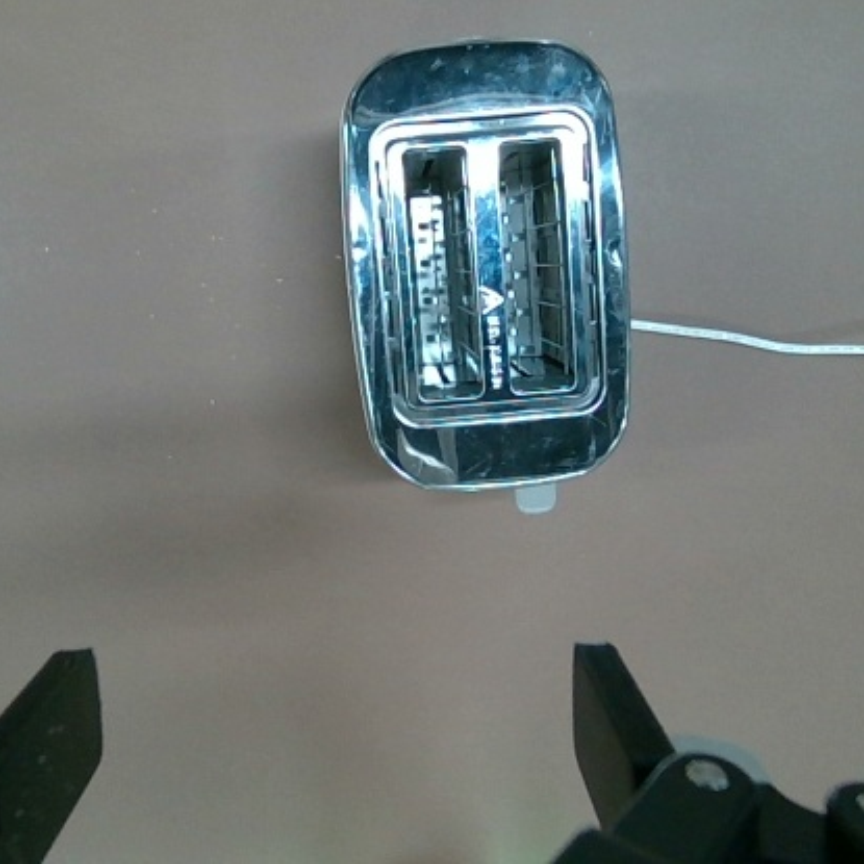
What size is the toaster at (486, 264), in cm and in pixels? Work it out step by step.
Actual size: about 24.6 cm
Opposite edges: (474, 42), (498, 485)
Apparent size = sqrt((498 - 474)^2 + (485 - 42)^2) = 444 px
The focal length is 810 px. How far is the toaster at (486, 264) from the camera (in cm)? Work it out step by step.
Depth = focal length * actual size / apparent size = 810 * 24.6 / 444 = 44.9 cm
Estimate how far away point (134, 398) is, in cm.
63.5
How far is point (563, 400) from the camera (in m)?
0.459
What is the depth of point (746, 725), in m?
0.674
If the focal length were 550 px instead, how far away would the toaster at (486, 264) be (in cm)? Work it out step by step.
Depth = focal length * actual size / apparent size = 550 * 24.6 / 444 = 30.5 cm
